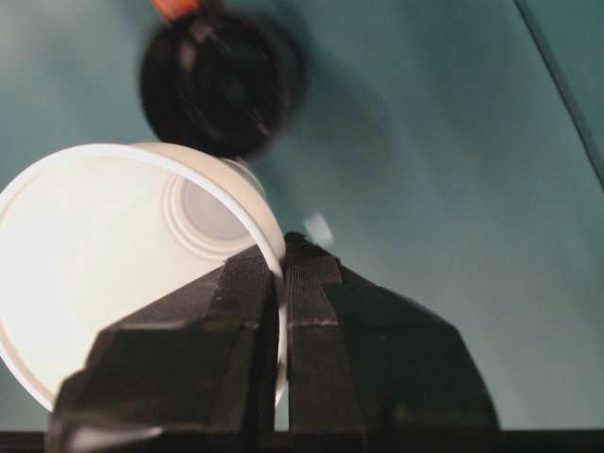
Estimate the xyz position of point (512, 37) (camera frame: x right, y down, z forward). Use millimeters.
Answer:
(102, -112, 300)

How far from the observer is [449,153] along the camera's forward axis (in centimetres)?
32.5

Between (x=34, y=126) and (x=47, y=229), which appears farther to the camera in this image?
(x=34, y=126)

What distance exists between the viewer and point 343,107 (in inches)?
12.86

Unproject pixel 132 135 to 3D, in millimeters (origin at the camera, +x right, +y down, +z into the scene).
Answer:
(-109, -72, 354)

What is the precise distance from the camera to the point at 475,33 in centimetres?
30.3

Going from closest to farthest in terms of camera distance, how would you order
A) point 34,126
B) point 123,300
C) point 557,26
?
point 123,300 → point 557,26 → point 34,126

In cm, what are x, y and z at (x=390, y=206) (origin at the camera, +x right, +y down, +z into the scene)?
(4.4, -2.8, 34.1)

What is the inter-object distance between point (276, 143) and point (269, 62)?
48 millimetres

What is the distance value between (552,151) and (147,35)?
234 millimetres

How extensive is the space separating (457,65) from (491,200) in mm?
76

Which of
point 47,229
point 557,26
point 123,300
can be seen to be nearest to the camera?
point 47,229

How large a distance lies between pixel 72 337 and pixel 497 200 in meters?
0.252

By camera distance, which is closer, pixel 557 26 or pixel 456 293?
pixel 557 26

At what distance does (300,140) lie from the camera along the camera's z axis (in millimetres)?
337

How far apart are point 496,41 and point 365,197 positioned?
0.108 metres

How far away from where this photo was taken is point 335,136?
0.333 m

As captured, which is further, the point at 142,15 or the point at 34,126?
the point at 34,126

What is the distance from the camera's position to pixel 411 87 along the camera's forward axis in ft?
1.041

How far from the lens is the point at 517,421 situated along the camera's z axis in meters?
0.371

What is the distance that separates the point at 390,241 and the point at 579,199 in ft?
0.351

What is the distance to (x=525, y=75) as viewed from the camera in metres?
0.305

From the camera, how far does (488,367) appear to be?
0.363 m
